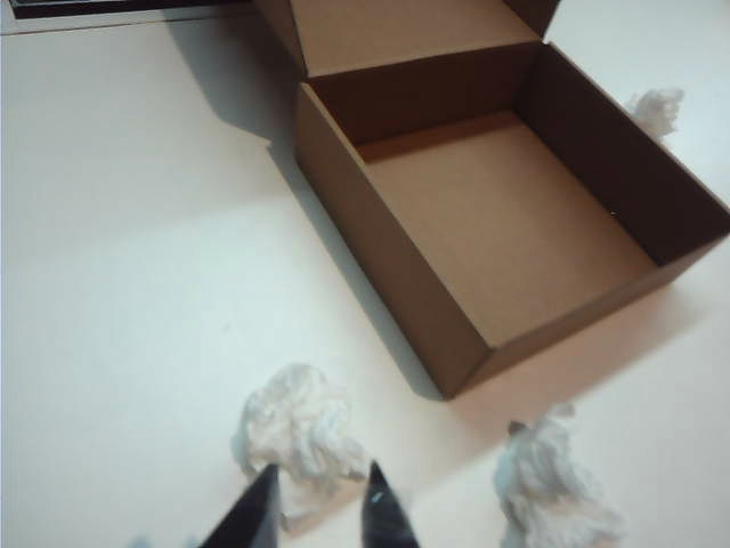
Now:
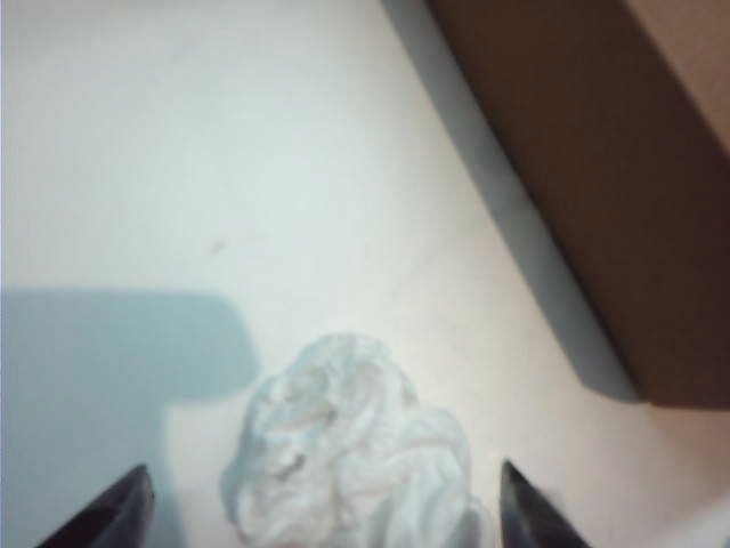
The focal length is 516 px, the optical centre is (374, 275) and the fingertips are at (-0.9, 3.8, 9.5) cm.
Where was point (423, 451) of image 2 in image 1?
[329, 401]
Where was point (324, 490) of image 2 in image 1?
[285, 423]
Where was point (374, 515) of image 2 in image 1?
[309, 429]
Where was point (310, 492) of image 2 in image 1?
[279, 425]
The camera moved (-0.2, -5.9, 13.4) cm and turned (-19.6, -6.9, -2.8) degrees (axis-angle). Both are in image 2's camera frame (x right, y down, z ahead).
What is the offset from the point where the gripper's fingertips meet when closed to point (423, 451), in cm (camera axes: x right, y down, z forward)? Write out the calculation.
In image 1: (329, 401)
Lens distortion: small
Corrected for the turn = (329, 401) rotated by (19.6, 6.9, 2.8) degrees = (391, 221)
Parallax in y = 221 - 451 = -230 px
Pixels from centre = 221 - 275 = -54 px
Depth = (focal length × move down - pixels from centre × move ahead) / parallax = (516 × (-5.9) - (-54) × 13.4) / (-230) = (-3044.4 - (-723.6)) / (-230) = -2320.8 / (-230) = 10.1 cm
Right of the camera = (x - centre x) × depth / focal length = (423 - 374) × 10.1 / 516 = 1.0 cm
Down from the camera = (y - centre y) × depth / focal length = (451 - 275) × 10.1 / 516 = 3.4 cm
Offset = (right, down, depth) - fingertips = (1.0, 3.4, 10.1) - (-0.9, 3.8, 9.5) = (1.9, -0.4, 0.6) cm
Between the fingers? maybe
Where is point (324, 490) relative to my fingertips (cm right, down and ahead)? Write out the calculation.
In image 1: (285, 423)
Lens distortion: small
Corrected for the turn = (285, 423) rotated by (19.6, 6.9, 2.8) degrees = (348, 239)
Parallax in y = 239 - 490 = -251 px
Pixels from centre = 239 - 275 = -36 px
Depth = (focal length × move down - pixels from centre × move ahead) / parallax = (516 × (-5.9) - (-36) × 13.4) / (-251) = (-3044.4 - (-482.4)) / (-251) = -2562 / (-251) = 10.2 cm
Right of the camera = (x - centre x) × depth / focal length = (324 - 374) × 10.2 / 516 = -1.0 cm
Down from the camera = (y - centre y) × depth / focal length = (490 - 275) × 10.2 / 516 = 4.2 cm
Offset = (right, down, depth) - fingertips = (-1.0, 4.2, 10.2) - (-0.9, 3.8, 9.5) = (-0.1, 0.4, 0.7) cm
Between the fingers? yes
